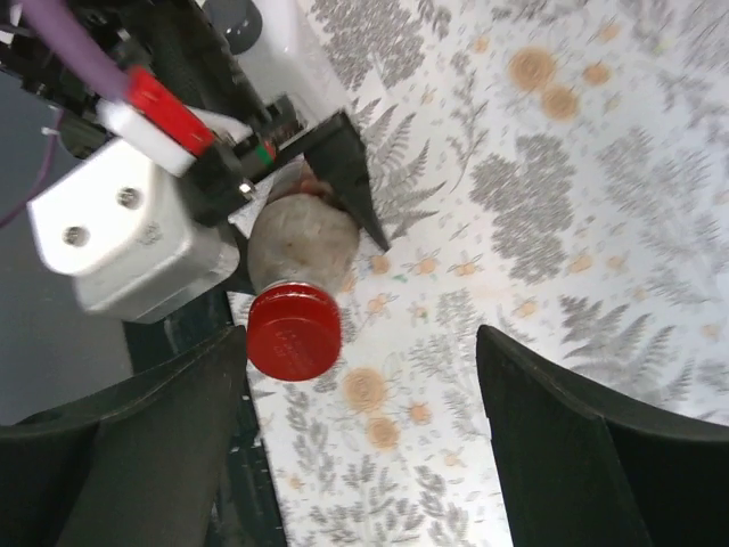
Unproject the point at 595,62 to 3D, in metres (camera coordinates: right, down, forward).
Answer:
(0.201, -0.189, 0.386)

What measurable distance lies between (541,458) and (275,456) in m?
0.38

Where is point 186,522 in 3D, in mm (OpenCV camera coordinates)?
(-40, 55, 99)

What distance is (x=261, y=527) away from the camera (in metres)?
0.43

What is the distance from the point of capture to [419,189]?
412 mm

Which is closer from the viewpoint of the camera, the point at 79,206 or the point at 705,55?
the point at 79,206

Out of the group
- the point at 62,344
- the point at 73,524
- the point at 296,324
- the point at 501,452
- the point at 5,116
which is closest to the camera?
the point at 73,524

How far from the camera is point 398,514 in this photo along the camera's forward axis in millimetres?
398

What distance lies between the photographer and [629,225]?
0.37 m

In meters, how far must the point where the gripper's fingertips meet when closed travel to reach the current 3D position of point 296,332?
0.04

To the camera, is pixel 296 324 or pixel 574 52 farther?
pixel 574 52

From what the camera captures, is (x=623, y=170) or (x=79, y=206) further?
(x=623, y=170)

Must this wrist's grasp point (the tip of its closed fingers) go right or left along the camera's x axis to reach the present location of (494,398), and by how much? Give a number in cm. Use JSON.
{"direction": "right", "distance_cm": 3.9}

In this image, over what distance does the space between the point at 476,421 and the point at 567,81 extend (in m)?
0.31

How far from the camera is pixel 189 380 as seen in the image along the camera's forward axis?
101mm

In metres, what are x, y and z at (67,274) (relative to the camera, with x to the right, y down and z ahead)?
(-0.083, -0.001, 0.123)

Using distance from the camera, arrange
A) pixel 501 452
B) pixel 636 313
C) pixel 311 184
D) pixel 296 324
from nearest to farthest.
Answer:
pixel 501 452 → pixel 296 324 → pixel 311 184 → pixel 636 313

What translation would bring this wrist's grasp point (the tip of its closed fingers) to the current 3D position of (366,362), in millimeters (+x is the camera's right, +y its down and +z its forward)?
(3, 58, 263)

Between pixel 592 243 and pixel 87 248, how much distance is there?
1.223 ft

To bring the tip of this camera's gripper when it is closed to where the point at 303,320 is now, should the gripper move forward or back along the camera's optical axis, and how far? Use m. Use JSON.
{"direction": "forward", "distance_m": 0.026}

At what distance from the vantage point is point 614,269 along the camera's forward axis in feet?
1.22

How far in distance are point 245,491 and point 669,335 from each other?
15.93 inches

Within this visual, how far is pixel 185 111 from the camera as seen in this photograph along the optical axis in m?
0.10

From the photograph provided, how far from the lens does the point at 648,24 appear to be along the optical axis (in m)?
0.38

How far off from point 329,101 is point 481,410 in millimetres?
287

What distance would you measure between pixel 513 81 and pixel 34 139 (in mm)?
525

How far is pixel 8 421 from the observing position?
19.48 inches
